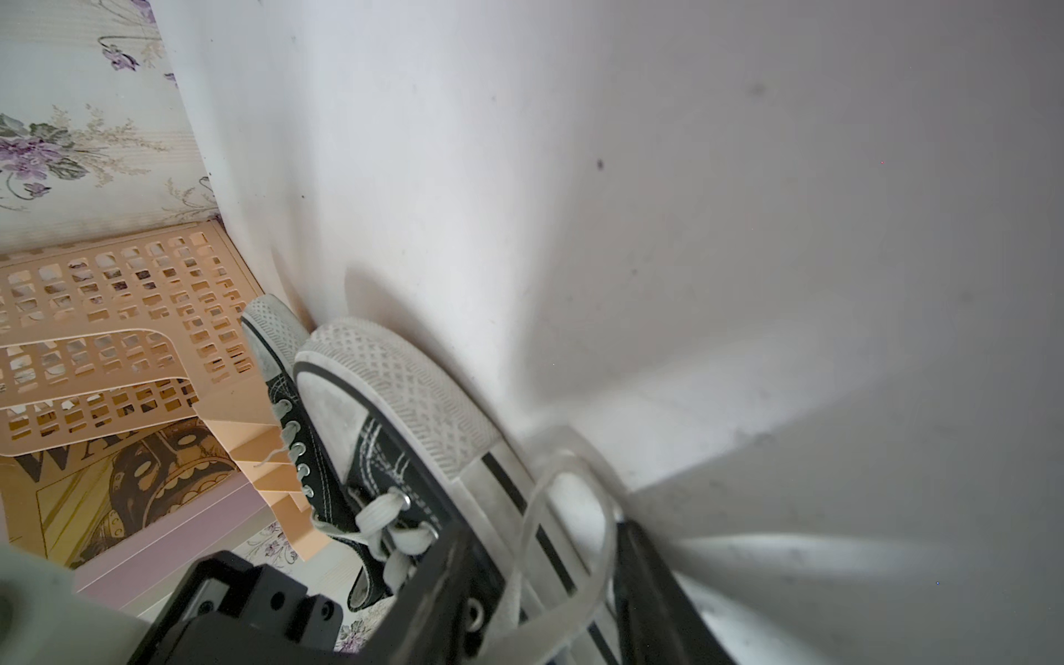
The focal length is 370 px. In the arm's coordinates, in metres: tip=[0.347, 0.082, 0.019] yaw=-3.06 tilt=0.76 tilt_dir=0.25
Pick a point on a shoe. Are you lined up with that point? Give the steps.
Shoe: at (412, 444)
Spot straight below the gripper: (579, 494)
Offset right in the picture ≈ -0.049 m
Offset up in the picture ≈ 0.000 m
Picture right, in the arm's axes = (cos(yaw), sin(yaw)) = (cos(-3.06), sin(-3.06)) = (-0.997, -0.082)
Picture up, in the arm's axes = (-sin(yaw), cos(yaw)) = (0.082, -0.997)
Move = offset right · picture right + offset up · picture up = -0.049 · (-0.997, -0.082) + 0.000 · (0.082, -0.997) = (0.049, 0.004) m
Target = tip + move = (0.347, 0.082) + (0.049, 0.004) = (0.396, 0.086) m
Distance to move = √(0.049² + 0.004²) = 0.049 m
Lined up (within 0.02 m)? 0.049 ≥ 0.02, so no
